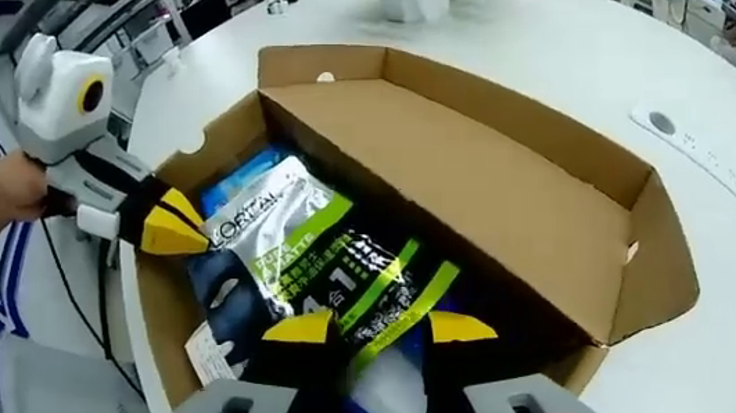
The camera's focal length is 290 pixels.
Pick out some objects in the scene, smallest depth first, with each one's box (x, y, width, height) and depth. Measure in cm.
open cardboard box: [137, 46, 562, 361]; 11.5 cm
blue plastic package: [201, 146, 89, 74]; 23.9 cm

